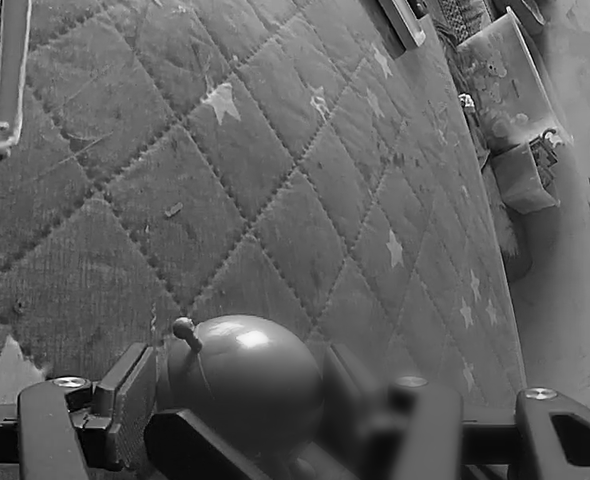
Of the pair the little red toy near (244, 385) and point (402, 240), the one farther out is point (402, 240).
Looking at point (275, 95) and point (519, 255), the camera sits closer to point (275, 95).
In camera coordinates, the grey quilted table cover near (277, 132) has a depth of 281 mm.
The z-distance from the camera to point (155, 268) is 195 mm.
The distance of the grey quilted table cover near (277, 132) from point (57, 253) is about 142 mm.
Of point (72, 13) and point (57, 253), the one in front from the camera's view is point (57, 253).
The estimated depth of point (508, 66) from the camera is 1717 mm.
